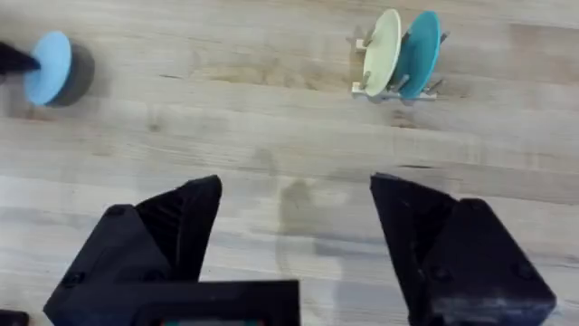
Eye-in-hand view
**Any idea how far pixel x=242, y=179 is from the blue plate @ x=47, y=67?
[A] 95 centimeters [B] 35 centimeters [C] 57 centimeters [D] 158 centimeters**
B

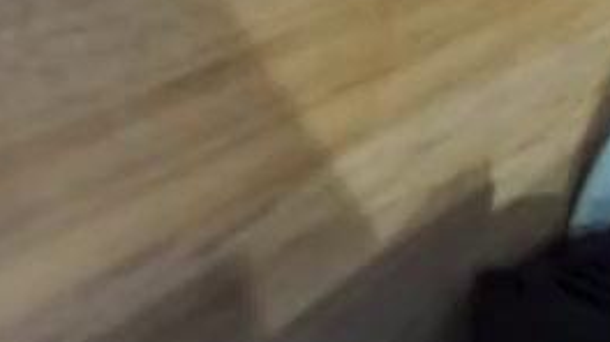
**Any idea how far pixel x=105, y=255 is from pixel x=576, y=82?
[A] 3 centimeters [B] 5 centimeters [C] 11 centimeters [D] 1 centimeter**
C

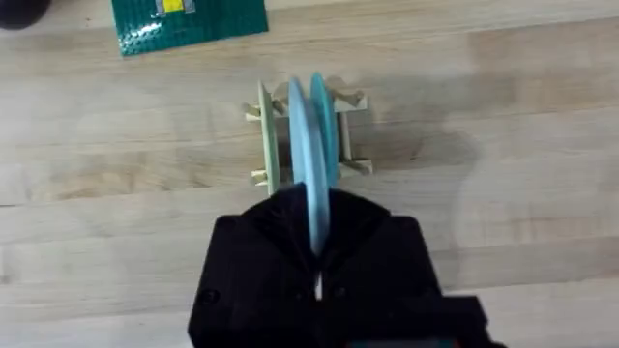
**Any idea how far the dish rack @ x=350, y=167 is from pixel x=572, y=238?
[A] 12 centimeters [B] 25 centimeters [C] 6 centimeters**
B

